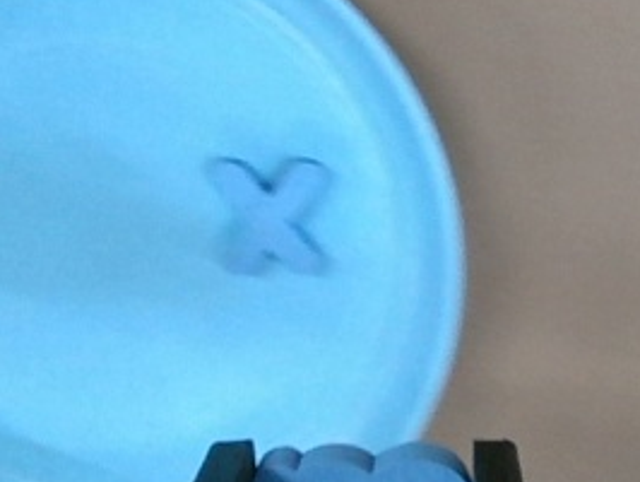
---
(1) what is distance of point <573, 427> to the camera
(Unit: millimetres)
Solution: 287 mm
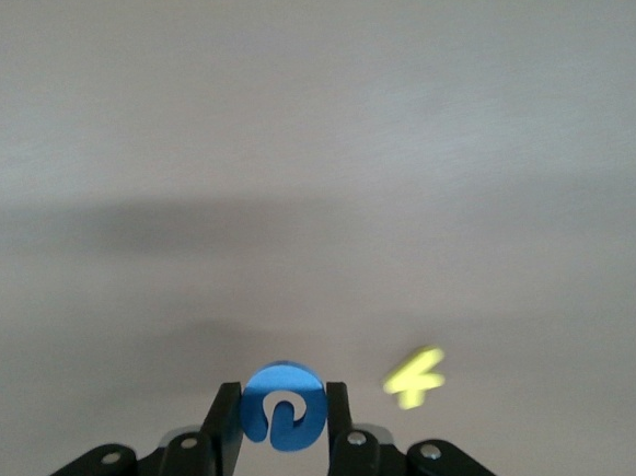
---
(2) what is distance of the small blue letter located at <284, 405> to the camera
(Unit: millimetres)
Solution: 150 mm
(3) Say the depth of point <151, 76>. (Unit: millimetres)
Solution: 222 mm
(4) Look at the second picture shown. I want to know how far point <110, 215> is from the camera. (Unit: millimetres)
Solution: 231 mm
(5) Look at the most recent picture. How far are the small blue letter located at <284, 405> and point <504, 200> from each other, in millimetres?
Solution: 165 mm
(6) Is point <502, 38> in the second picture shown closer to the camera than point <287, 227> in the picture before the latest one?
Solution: Yep
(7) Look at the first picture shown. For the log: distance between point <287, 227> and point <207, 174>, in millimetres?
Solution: 27 mm
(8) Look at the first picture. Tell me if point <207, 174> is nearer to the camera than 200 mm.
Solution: Nope
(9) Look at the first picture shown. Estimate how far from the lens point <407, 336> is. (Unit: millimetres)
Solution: 269 mm
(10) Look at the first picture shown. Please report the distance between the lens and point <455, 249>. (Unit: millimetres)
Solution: 248 mm
